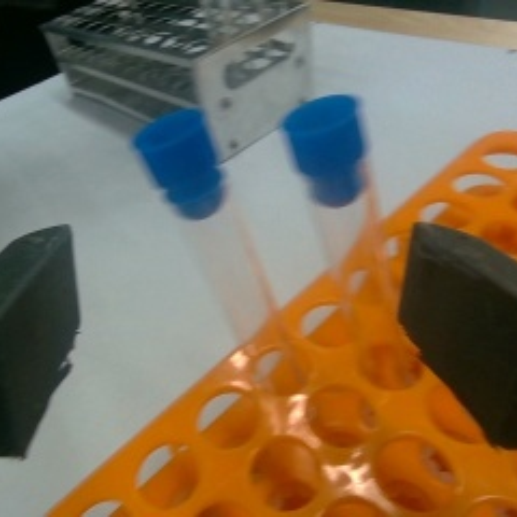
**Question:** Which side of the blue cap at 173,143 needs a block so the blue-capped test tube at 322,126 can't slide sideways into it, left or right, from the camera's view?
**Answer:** right

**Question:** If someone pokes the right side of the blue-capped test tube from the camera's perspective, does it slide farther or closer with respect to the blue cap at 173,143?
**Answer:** closer

